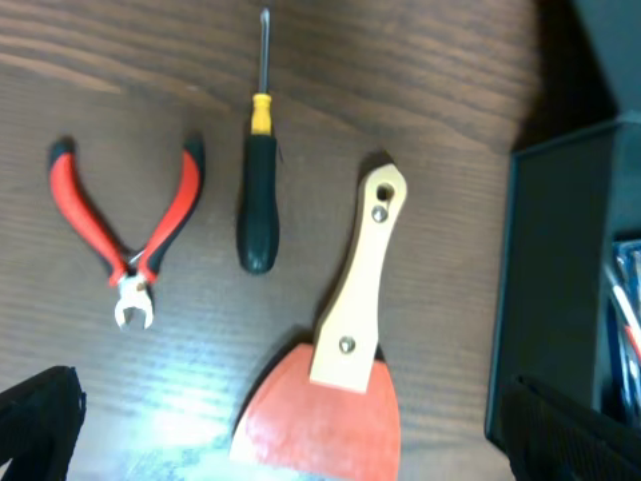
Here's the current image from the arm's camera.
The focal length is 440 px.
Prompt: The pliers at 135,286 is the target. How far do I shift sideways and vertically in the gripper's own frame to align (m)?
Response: left: 0.087, then down: 0.056

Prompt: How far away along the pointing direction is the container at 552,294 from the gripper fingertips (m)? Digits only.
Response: 0.121

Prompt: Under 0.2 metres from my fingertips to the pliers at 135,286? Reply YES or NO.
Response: YES

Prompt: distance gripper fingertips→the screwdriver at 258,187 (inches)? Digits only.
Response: 6.2

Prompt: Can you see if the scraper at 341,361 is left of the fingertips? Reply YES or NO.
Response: NO

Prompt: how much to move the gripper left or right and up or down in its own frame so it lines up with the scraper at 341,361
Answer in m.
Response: right: 0.027, then down: 0.097

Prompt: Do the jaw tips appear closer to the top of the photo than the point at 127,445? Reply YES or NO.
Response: YES

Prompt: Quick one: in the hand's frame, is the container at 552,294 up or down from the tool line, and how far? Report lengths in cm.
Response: down: 5.3

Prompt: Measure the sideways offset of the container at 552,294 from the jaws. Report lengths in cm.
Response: right: 13.6

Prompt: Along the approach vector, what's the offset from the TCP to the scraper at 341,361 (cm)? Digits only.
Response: 12.0

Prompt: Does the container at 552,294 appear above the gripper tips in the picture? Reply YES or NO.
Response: YES

